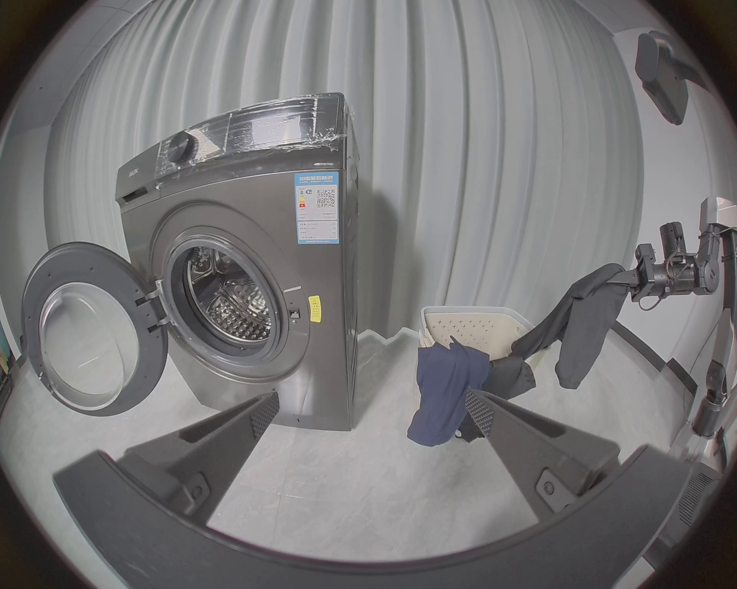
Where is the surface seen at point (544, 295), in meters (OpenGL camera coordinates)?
(1.101, -0.011, -0.991)

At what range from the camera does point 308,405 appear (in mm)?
496

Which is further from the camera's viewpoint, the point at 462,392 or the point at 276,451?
the point at 276,451

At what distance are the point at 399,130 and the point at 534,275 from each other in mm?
990

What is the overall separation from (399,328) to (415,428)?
0.61 meters

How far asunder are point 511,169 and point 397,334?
1023 millimetres

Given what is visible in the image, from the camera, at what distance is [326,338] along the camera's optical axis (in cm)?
39.1

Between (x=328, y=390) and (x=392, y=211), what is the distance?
681mm

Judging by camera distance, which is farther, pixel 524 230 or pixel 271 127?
pixel 524 230

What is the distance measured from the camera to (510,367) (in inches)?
16.60

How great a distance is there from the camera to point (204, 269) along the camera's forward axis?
610 millimetres

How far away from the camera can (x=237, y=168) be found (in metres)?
0.25

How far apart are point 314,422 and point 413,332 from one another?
719 millimetres

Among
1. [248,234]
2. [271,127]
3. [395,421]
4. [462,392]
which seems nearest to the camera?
[271,127]

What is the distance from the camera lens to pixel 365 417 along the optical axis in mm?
631

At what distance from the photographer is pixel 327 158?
252 millimetres

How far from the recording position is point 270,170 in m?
0.26

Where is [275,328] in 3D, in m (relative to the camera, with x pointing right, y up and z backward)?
(-0.192, -0.071, -0.386)

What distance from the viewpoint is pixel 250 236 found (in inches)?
12.19

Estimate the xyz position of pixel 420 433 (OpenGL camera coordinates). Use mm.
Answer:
(143, -381, -466)

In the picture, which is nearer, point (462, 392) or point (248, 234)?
point (248, 234)

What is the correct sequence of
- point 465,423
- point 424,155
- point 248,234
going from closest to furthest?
1. point 248,234
2. point 465,423
3. point 424,155

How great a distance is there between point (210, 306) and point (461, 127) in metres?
1.17
